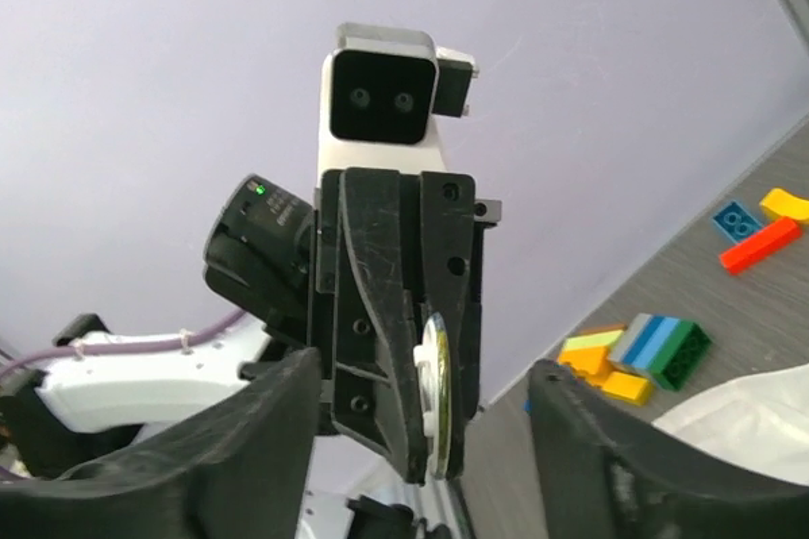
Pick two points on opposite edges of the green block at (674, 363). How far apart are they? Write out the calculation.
True size ~ 6.7 cm
Opposite edges: (659, 385), (699, 328)
Apparent size = sqrt((699 - 659)**2 + (385 - 328)**2) = 70 px
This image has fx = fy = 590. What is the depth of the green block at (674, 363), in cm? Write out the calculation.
Depth = focal length * true size / apparent size = 590 * 6.7 / 70 = 56.5 cm
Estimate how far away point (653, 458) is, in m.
0.083
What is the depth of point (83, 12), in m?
0.616
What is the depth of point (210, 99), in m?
0.664
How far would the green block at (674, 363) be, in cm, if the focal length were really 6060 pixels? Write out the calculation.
Depth = focal length * true size / apparent size = 6060 * 6.7 / 70 = 580.0 cm
